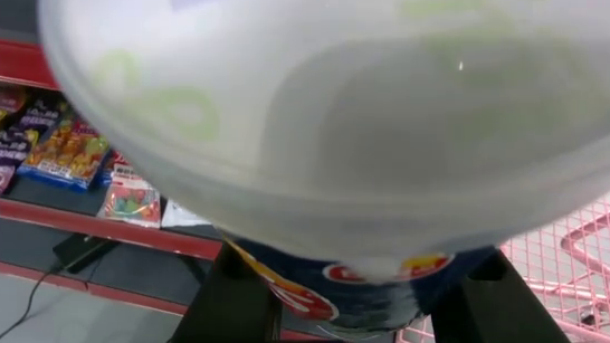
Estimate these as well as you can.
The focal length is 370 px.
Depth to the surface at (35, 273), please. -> around 106.8 cm
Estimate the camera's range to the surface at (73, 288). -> around 108.9 cm
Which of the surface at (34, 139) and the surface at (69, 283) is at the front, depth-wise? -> the surface at (34, 139)
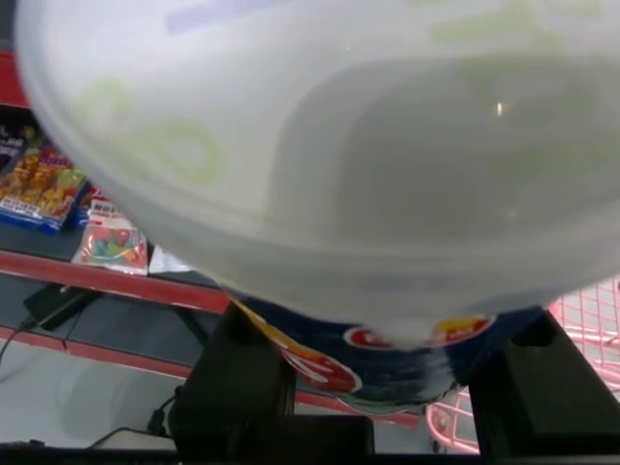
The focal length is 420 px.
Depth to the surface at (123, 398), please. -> around 107.8 cm
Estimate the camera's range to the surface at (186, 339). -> around 104.6 cm
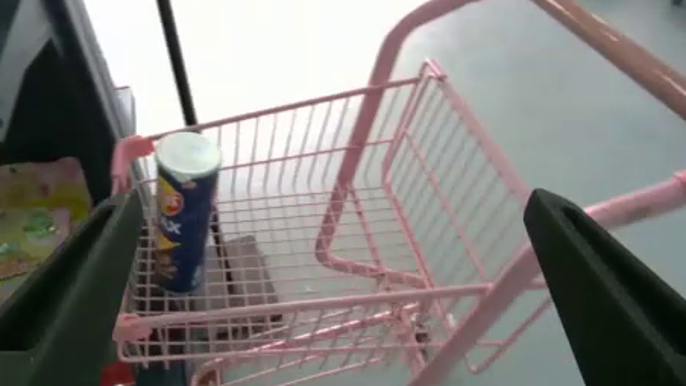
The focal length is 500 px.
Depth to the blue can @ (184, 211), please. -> around 51.6 cm
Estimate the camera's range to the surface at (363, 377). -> around 117.2 cm
